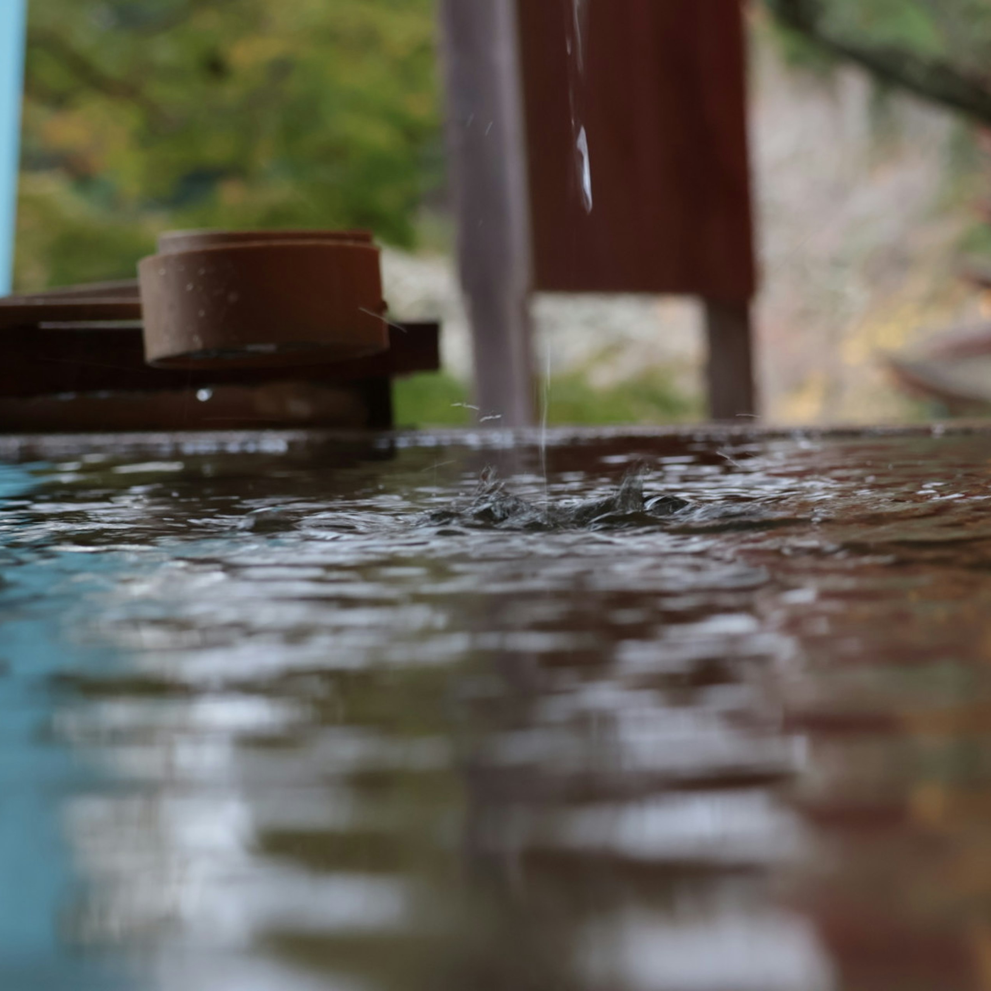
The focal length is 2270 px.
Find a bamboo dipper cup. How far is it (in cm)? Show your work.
Pixel: (261, 299)
Opposite edges: (144, 302), (379, 293)
Span in pixels = √((379 - 144)² + (302 - 293)²) = 235 px
True span ≈ 8.0 cm
Distance from the camera = focal length · true span / span in pixels = 2270 · 8.0 / 235 = 77.3 cm
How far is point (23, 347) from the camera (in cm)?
84.4
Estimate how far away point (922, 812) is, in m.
0.55
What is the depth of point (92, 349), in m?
0.85
